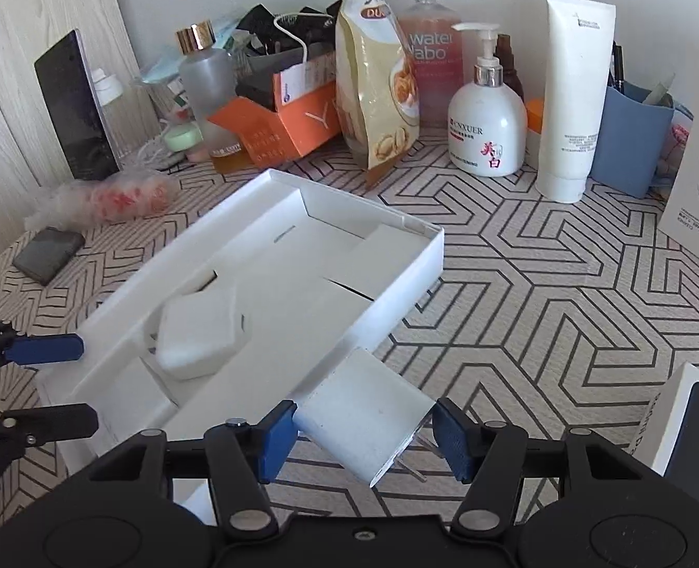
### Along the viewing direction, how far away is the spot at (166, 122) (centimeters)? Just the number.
48.6

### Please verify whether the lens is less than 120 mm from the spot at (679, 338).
No.

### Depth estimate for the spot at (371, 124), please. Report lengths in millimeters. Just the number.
301

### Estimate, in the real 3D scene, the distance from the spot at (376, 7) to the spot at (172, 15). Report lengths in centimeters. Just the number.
66.5

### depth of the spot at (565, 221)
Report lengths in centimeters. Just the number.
28.5

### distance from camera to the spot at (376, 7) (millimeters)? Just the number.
241

